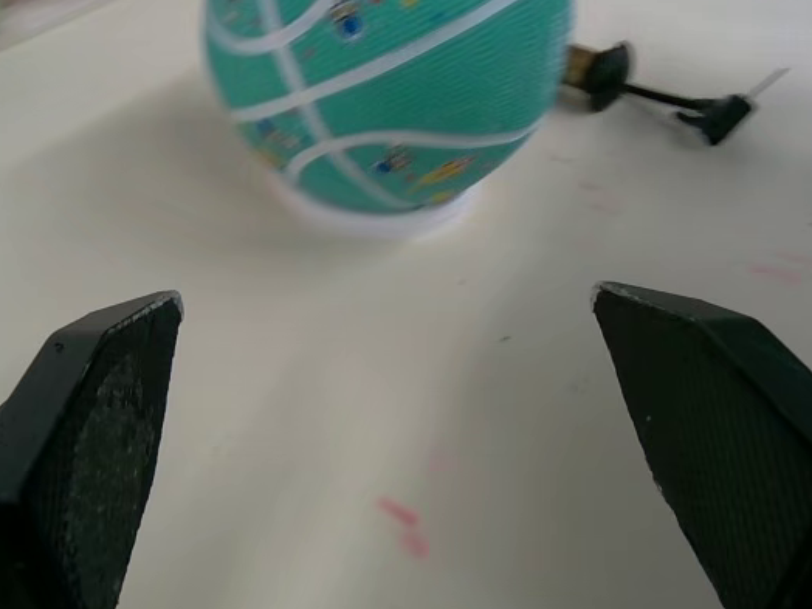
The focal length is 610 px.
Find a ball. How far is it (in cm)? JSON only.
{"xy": [389, 11], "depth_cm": 21.2}
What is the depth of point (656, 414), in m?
0.083
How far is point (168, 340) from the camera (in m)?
0.095
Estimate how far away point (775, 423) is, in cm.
6.1
